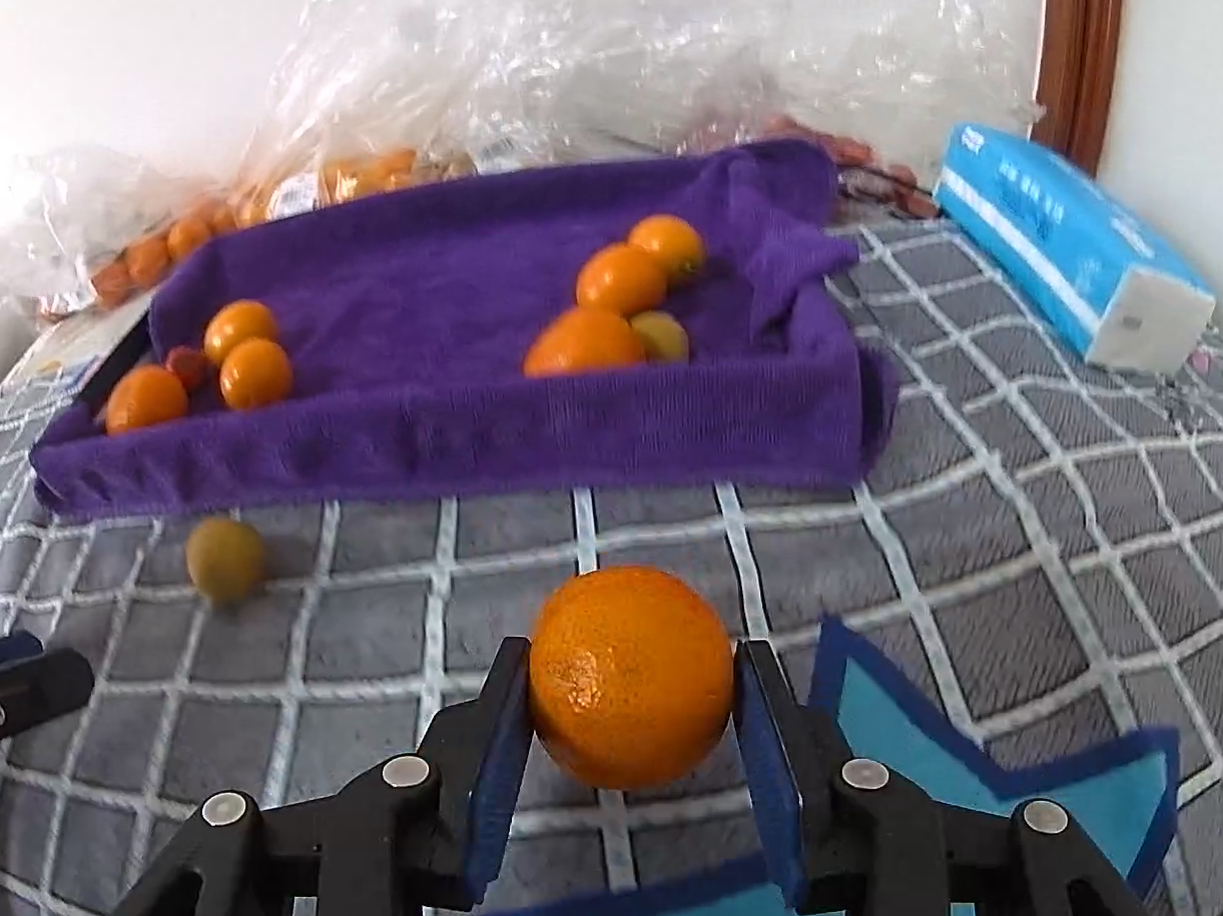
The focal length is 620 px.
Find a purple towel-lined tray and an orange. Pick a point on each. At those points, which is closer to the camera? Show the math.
Purple towel-lined tray: pixel (410, 303), depth ≈ 26.8 cm
Orange: pixel (632, 669), depth ≈ 10.0 cm
Compare the depths: 10.0 < 26.8
Closer: orange
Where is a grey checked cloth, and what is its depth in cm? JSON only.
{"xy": [1077, 552], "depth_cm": 15.1}
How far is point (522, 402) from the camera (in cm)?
16.7
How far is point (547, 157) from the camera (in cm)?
33.2
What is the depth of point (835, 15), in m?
0.364
